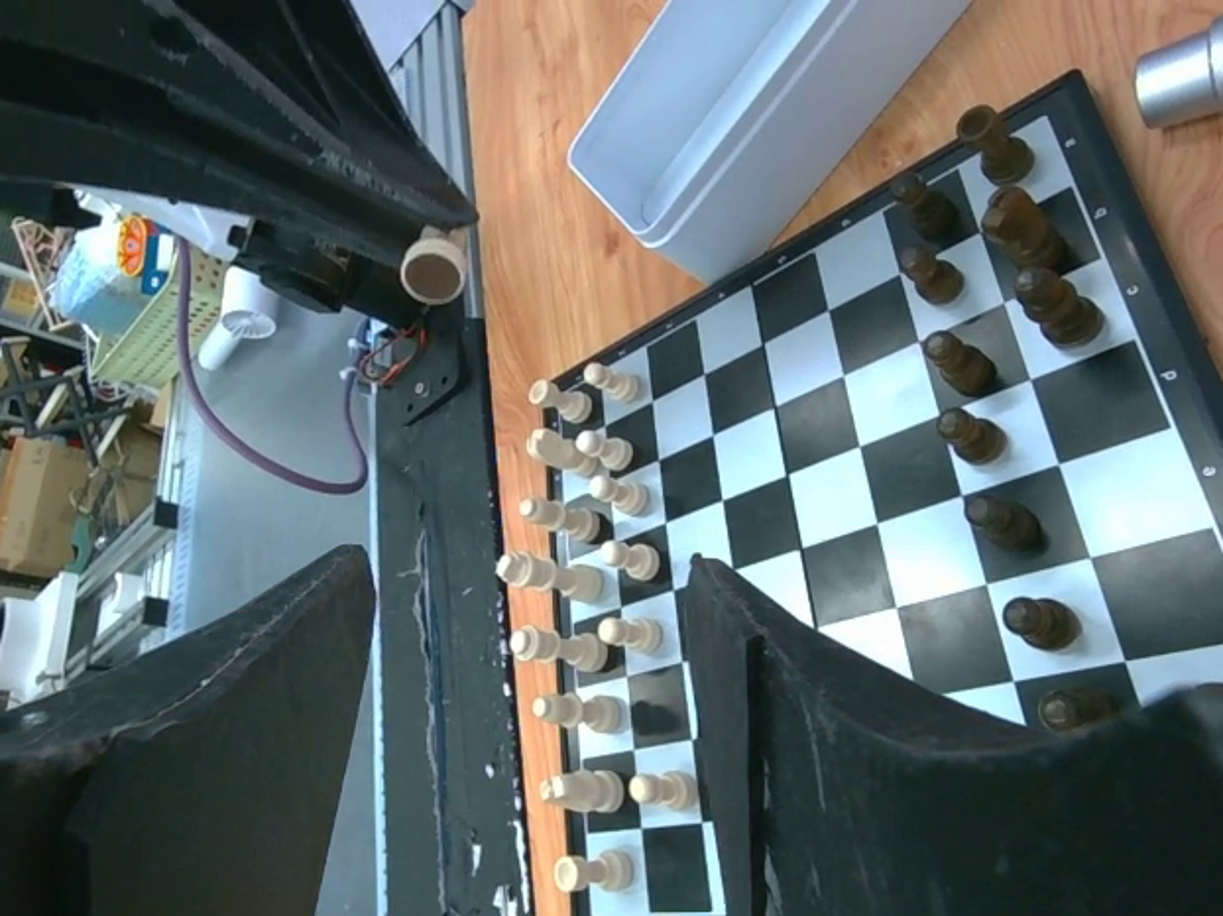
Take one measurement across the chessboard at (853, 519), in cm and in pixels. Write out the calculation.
Actual size ≈ 26.0 cm
Endpoints: (527, 655), (1213, 370)
Apparent size = sqrt((1213 - 527)^2 + (655 - 370)^2) = 743 px
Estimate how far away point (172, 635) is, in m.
0.835
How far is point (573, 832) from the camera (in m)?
0.378
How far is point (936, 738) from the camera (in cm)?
6.5
